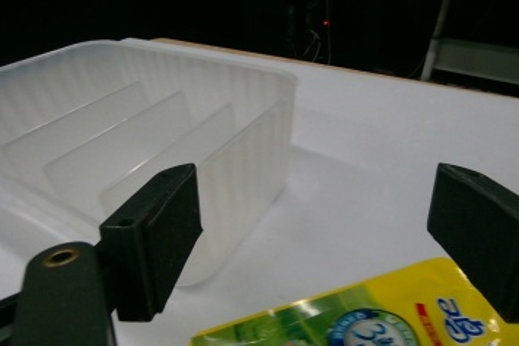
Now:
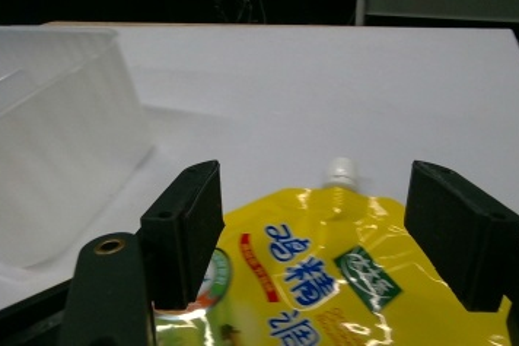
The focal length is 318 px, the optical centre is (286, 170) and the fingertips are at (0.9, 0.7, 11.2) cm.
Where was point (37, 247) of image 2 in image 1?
[191, 269]
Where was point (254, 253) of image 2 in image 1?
[434, 328]
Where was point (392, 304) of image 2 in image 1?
out of view
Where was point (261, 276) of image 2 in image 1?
out of view
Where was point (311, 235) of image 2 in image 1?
[482, 317]
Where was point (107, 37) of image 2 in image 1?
[284, 79]
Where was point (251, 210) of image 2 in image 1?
[414, 276]
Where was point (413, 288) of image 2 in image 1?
out of view
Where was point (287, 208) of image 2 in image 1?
[449, 280]
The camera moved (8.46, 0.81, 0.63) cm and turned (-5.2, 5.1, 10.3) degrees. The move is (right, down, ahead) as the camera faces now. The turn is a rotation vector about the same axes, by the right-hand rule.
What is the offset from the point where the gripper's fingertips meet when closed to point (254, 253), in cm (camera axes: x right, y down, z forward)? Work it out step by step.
Match in image 1: (434, 328)
Lens distortion: small
With the camera's turn undone = (434, 328) rotated by (5.2, -5.1, -10.3) degrees = (418, 264)
Disparity in x = 418 - 254 = 164 px
Pixels from centre = 418 - 286 = 132 px
Depth = (focal length * move right - pixels from centre * move ahead) / disparity = (318 * 8.46 - 132 * 0.63) / 164 = (2690.28 - 83.16) / 164 = 2607.12 / 164 = 15.9 cm
Right of the camera = (x - centre x) * depth / focal length = (254 - 286) * 15.9 / 318 = -1.6 cm
Down from the camera = (y - centre y) * depth / focal length = (253 - 170) * 15.9 / 318 = 4.2 cm
From the fingertips = (right, down, depth) - fingertips = (-1.6, 4.2, 15.9) - (0.9, 0.7, 11.2) = (-2.5, 3.5, 4.7) cm
Would closing now pinch that exact spot? no
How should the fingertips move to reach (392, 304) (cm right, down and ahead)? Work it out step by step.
Match in image 1: out of view, so can't triangulate
Depth by eye ~ 14.6 cm
Right of the camera = (x - centre x) * depth / focal length = (392 - 286) * 14.6 / 318 = 4.9 cm
Down from the camera = (y - centre y) * depth / focal length = (304 - 170) * 14.6 / 318 = 6.2 cm
From the fingertips = (right, down, depth) - fingertips = (4.9, 6.2, 14.6) - (0.9, 0.7, 11.2) = (4.0, 5.5, 3.4) cm
Would closing now pinch that exact spot? no
